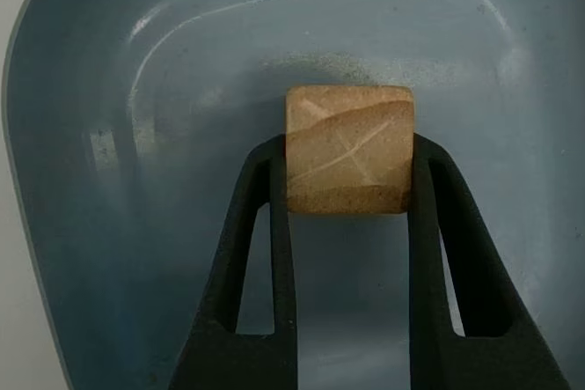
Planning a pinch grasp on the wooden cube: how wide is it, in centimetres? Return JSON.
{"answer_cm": 2.4}
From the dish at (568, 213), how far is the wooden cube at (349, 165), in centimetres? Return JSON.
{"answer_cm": 6.2}
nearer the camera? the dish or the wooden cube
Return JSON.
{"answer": "wooden cube"}
